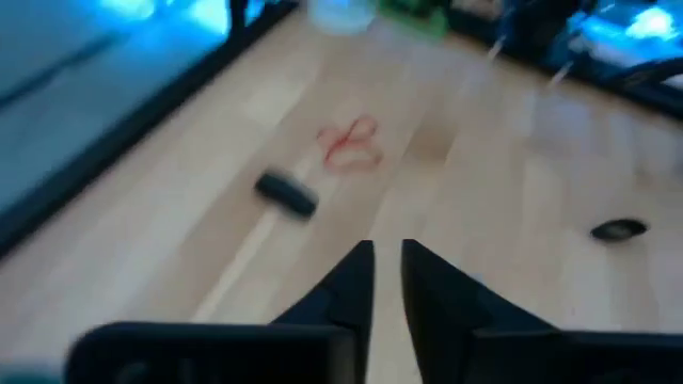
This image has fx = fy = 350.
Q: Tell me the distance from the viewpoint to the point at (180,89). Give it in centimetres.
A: about 37.5 centimetres
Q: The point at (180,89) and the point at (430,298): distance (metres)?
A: about 0.385 metres
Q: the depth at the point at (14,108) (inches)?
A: about 50.5 inches
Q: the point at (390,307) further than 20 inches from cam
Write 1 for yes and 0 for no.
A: 0
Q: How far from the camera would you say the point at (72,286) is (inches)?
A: about 9.9 inches
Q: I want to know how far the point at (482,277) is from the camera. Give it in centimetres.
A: about 31.7 centimetres
